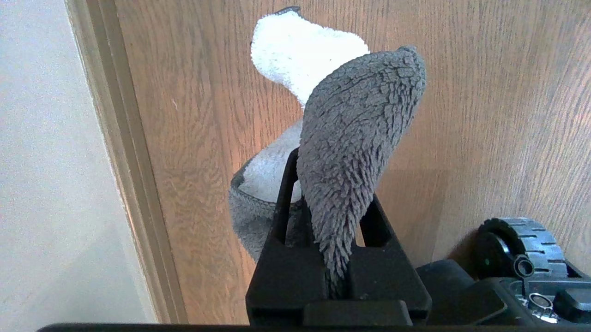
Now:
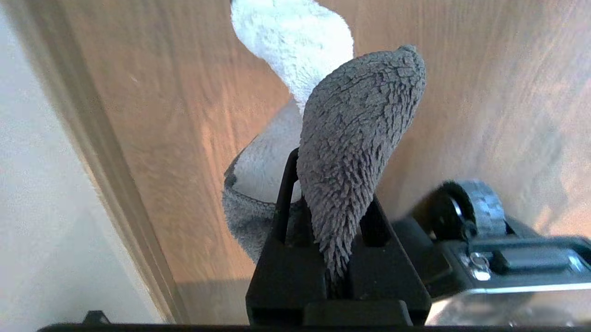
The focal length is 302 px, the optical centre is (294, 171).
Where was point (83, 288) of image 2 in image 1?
[96, 310]
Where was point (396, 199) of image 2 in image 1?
[433, 239]
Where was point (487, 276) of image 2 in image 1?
[554, 319]
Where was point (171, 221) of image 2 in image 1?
[193, 253]
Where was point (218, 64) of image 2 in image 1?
[253, 90]
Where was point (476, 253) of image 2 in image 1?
[535, 294]
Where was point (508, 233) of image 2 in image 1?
[571, 276]
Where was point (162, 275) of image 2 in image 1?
[177, 316]
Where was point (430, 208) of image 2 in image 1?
[471, 251]
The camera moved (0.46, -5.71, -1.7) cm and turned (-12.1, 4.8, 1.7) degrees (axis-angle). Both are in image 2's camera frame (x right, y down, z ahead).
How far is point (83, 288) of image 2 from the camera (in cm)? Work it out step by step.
Match in image 1: (96, 310)
Lens distortion: small
Corrected for the turn = (96, 310) rotated by (12.1, -4.8, -1.7) degrees = (78, 250)
Shift in y = 250 - 288 = -38 px
Pixels from centre = 250 - 171 = 79 px
Depth = (focal length × move down - pixels from centre × move ahead) / shift = (302 × (-5.71) - 79 × (-1.7)) / (-38) = (-1724.42 - (-134.3)) / (-38) = -1590.12 / (-38) = 41.8 cm
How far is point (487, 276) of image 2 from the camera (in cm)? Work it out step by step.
Match in image 1: (554, 319)
Lens distortion: small
Corrected for the turn = (554, 319) rotated by (12.1, -4.8, -1.7) degrees = (500, 234)
Shift in y = 234 - 276 = -42 px
Pixels from centre = 234 - 171 = 63 px
Depth = (focal length × move down - pixels from centre × move ahead) / shift = (302 × (-5.71) - 63 × (-1.7)) / (-42) = (-1724.42 - (-107.1)) / (-42) = -1617.32 / (-42) = 38.5 cm
